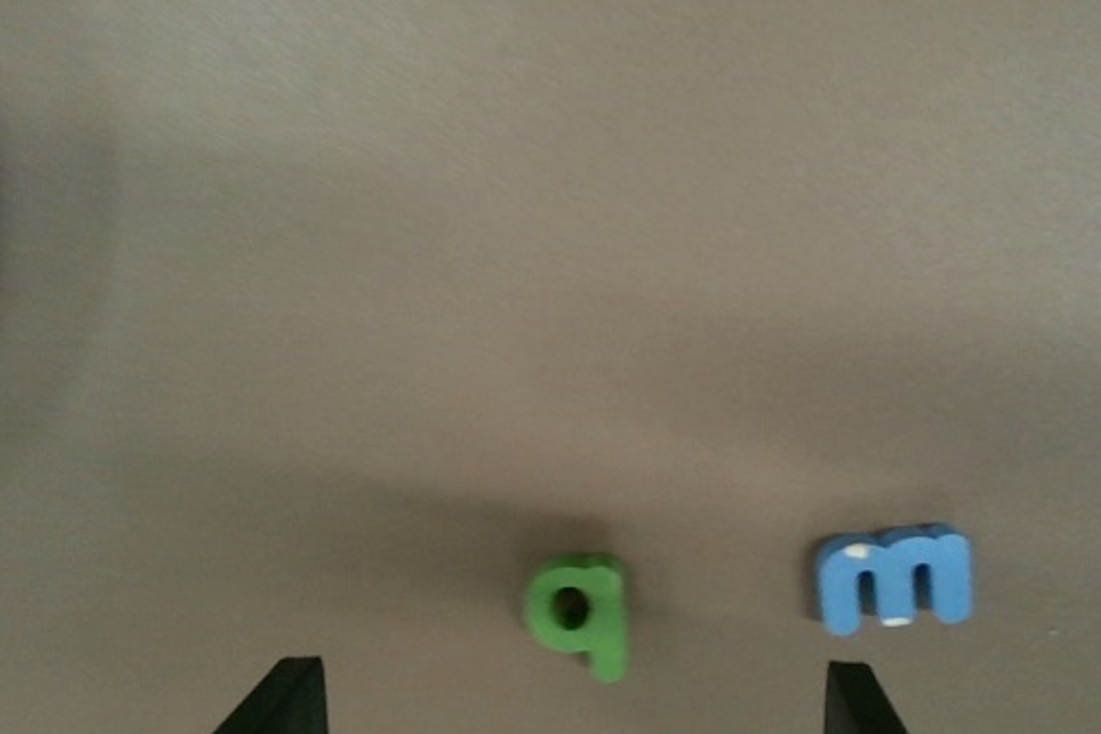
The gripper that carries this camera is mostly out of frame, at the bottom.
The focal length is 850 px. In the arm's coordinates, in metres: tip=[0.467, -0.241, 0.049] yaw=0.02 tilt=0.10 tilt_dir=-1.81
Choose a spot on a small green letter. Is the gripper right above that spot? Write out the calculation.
Small green letter: at (583, 610)
Spot straight below the gripper: (592, 602)
Error right in the picture ≈ -0.003 m
Error up in the picture ≈ -0.005 m
Picture right, in the arm's axes = (cos(yaw), sin(yaw)) = (cos(0.02), sin(0.02)) = (1.000, 0.020)
Picture up, in the arm's axes = (-sin(yaw), cos(yaw)) = (-0.020, 1.000)
Move = error right * picture right + error up * picture up = -0.003 * (1.000, 0.020) + (-0.005) * (-0.020, 1.000) = (-0.003, -0.005) m
New position = tip + move = (0.467, -0.241) + (-0.003, -0.005) = (0.464, -0.246) m
Distance to move = sqrt((-0.003)^2 + (-0.005)^2) = 0.006 m
Lined up (within 0.02 m)? 0.006 < 0.02, so yes
